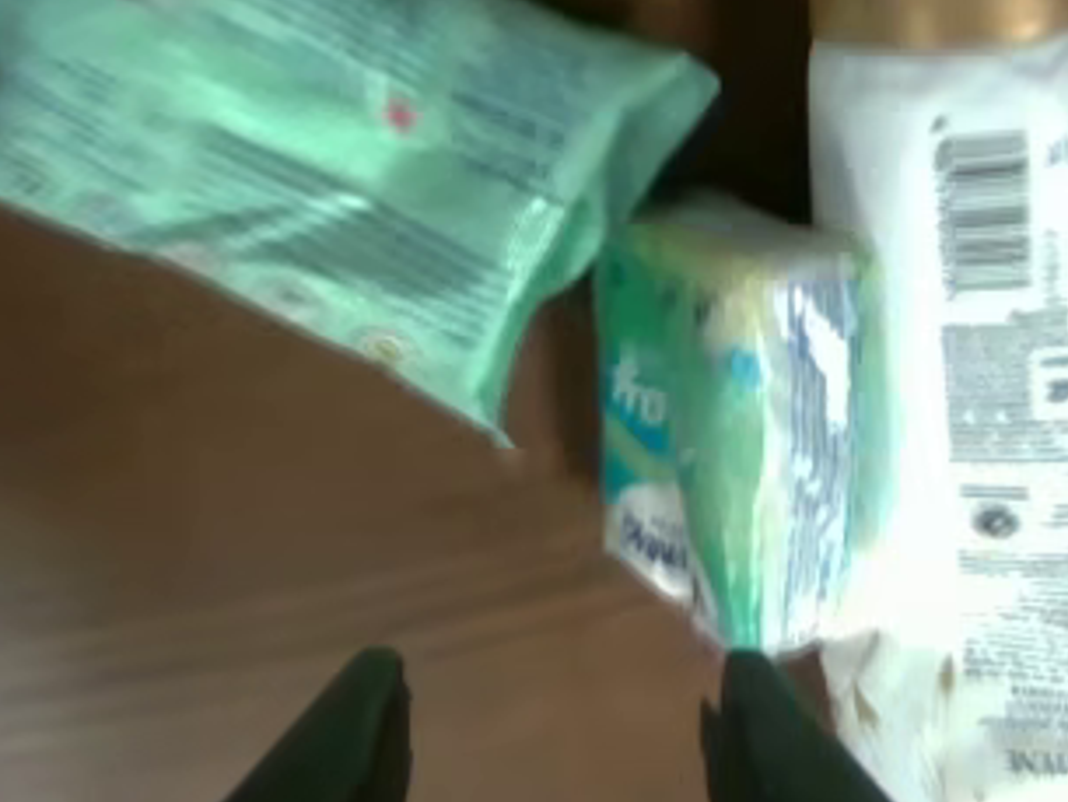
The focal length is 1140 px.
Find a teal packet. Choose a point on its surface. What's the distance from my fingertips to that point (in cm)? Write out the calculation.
Where the fingertips would meet: at (551, 707), depth ≈ 9.5 cm
Teal packet: at (730, 292), depth ≈ 18.0 cm
Ahead = object depth - fingertip depth = 18.0 - 9.5 = 8.5 cm
Right of the fingertips ≈ 2.8 cm
Down from the fingertips ≈ -3.4 cm
Total distance = √(ahead² + right² + down²) = √(8.5² + 2.8² + (-3.4)²) = 9.6 cm
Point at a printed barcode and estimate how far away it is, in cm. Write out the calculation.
Position in the image: (978, 155)
Opposite edges: (982, 134), (982, 288)
Span in the image = 288 - 134 = 154 px
Real span ≈ 2.5 cm
Depth = focal length · real span / span in the image = 1140 · 2.5 / 154 = 18.5 cm
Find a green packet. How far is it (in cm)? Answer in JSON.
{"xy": [271, 103], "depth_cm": 19.3}
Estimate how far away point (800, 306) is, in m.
0.181
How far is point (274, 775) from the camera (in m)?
0.070
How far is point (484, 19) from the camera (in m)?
0.195
